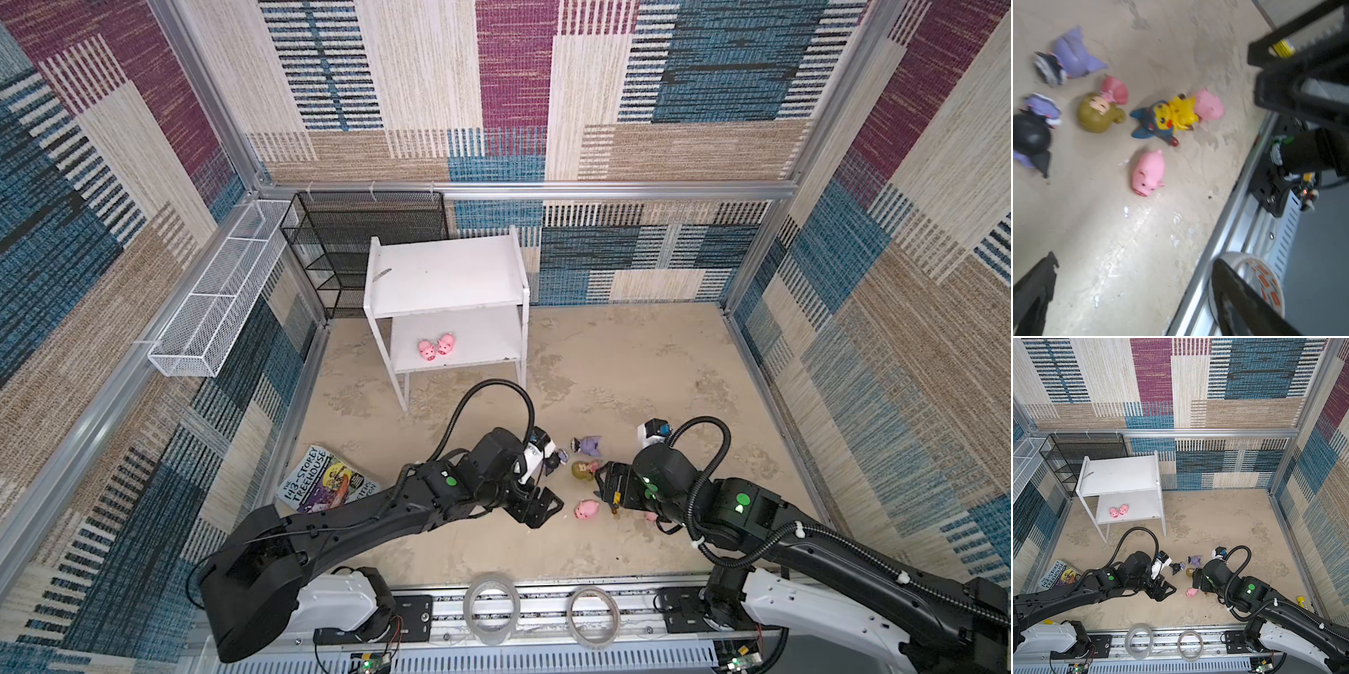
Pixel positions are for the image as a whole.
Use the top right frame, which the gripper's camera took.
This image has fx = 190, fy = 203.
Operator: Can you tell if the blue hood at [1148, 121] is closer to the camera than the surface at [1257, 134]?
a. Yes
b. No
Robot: a
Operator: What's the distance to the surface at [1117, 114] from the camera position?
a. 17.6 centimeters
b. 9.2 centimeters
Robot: a
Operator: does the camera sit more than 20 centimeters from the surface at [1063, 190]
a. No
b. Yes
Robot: a
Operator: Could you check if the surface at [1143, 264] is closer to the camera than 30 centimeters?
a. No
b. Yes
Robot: b
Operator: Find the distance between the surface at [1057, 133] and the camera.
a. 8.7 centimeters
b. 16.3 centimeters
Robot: b
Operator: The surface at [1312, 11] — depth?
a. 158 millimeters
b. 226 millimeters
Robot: a
